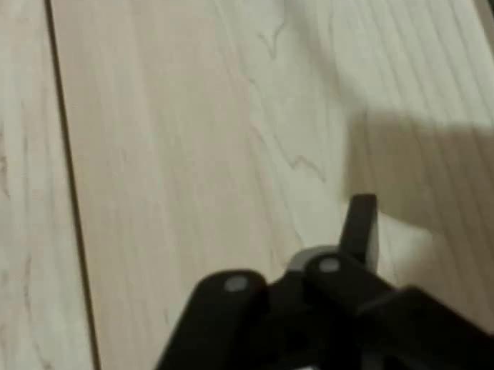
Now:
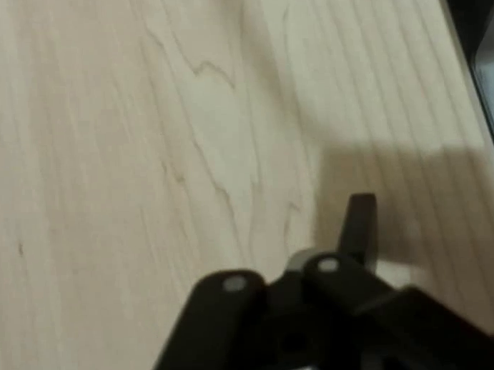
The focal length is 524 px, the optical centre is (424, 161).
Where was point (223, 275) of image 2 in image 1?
on the gripper
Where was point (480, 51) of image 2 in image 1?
out of view
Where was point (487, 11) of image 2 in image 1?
out of view
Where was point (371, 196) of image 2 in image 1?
on the gripper
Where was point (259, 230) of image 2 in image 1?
hidden
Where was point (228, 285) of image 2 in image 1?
on the gripper
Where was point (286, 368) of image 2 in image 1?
on the gripper
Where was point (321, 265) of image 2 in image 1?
on the gripper
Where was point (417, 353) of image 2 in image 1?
on the gripper
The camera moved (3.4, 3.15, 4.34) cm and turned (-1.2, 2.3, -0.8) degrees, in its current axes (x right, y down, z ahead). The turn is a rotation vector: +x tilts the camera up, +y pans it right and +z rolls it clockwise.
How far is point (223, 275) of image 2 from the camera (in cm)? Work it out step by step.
Match in image 1: it moves with the camera, so can't triangulate
Estimated depth ≈ 10.6 cm
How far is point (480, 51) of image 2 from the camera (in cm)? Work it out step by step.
Match in image 1: out of view, so can't triangulate
Estimated depth ≈ 24.1 cm
